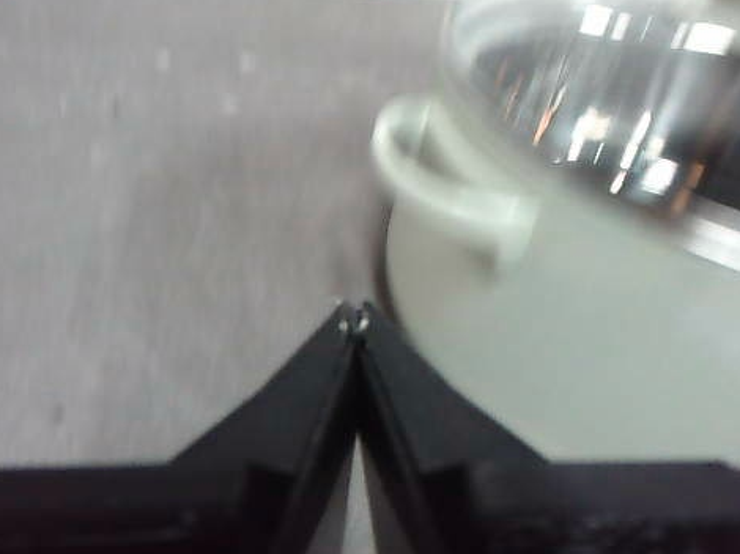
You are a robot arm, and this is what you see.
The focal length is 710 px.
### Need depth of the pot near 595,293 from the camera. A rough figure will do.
22 cm

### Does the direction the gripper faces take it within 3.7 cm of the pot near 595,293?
No

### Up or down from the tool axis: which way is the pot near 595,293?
Down

